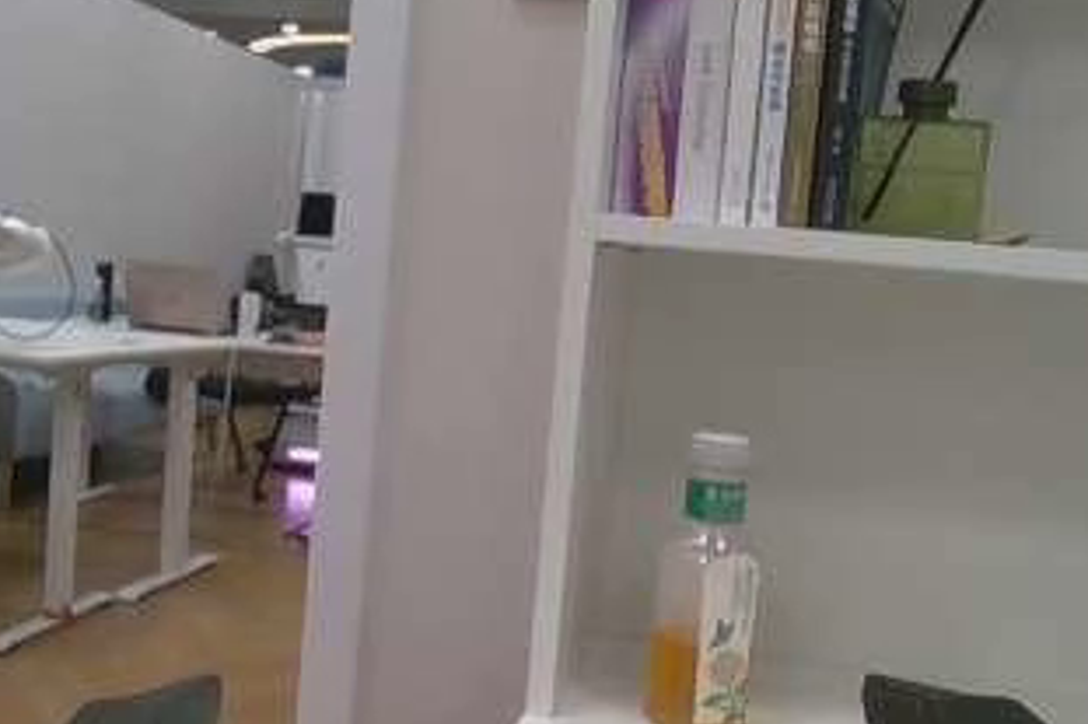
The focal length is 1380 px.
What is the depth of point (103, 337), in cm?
387.6
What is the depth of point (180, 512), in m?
4.016
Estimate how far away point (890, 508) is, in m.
1.102
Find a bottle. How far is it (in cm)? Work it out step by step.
Pixel: (704, 578)
Opposite edges: (660, 579), (757, 590)
Span in pixels = √((757 − 660)² + (590 − 579)²) = 98 px
Actual span ≈ 6.4 cm
Distance from the camera = focal length × actual span ÷ span in pixels = 1380 × 6.4 ÷ 98 = 90.1 cm
